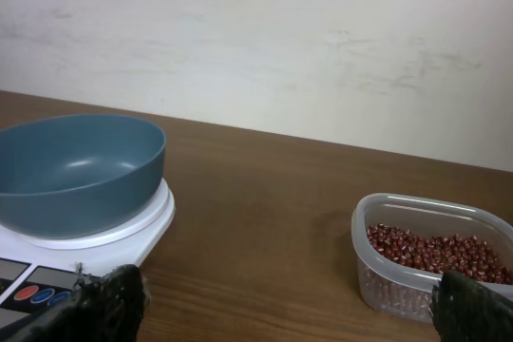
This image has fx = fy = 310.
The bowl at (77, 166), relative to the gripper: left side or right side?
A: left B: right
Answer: A
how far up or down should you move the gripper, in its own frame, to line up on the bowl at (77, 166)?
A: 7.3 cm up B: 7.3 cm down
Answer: B
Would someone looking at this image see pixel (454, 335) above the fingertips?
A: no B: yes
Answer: A
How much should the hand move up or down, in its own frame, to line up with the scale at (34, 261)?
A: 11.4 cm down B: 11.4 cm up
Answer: A
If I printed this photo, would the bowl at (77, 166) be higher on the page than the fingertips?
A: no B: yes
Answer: B
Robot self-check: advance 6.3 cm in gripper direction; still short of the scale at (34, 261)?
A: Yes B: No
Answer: A
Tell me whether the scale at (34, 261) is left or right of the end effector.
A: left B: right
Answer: A
